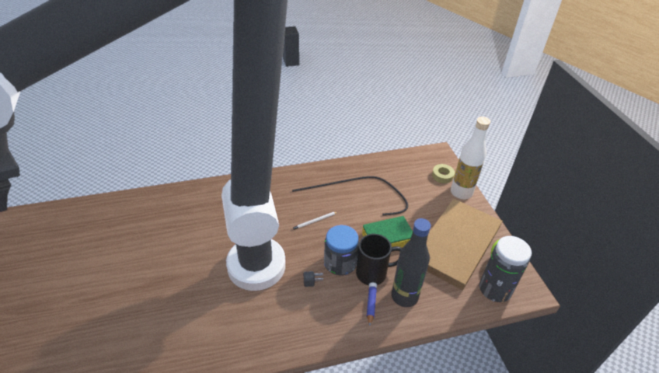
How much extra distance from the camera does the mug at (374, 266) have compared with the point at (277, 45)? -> ~314 mm.
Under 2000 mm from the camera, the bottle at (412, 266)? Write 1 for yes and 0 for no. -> 1
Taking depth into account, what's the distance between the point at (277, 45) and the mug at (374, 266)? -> ~516 mm.
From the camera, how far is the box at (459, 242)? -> ~1118 mm.
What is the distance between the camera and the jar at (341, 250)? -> ~1008 mm.
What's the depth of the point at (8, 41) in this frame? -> ~574 mm.
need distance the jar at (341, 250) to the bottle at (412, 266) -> ~160 mm.
